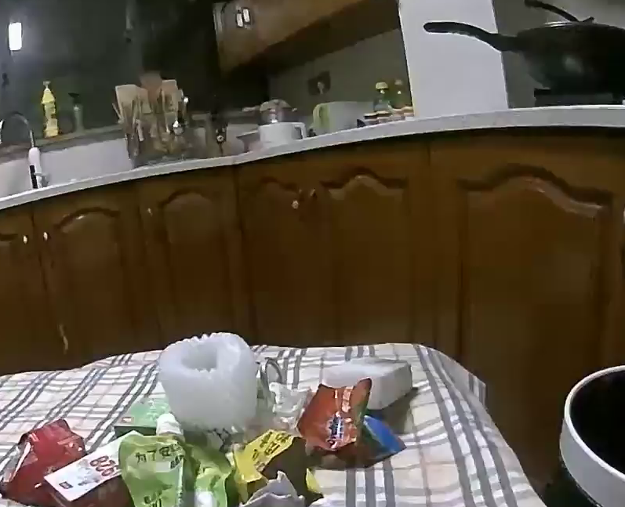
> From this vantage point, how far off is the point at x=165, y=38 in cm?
219.9 cm
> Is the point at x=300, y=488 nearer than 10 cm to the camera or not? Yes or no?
no
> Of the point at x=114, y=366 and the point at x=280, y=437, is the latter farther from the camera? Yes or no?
no
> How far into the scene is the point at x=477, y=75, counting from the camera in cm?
114.5 cm
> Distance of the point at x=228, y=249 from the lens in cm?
170.6 cm
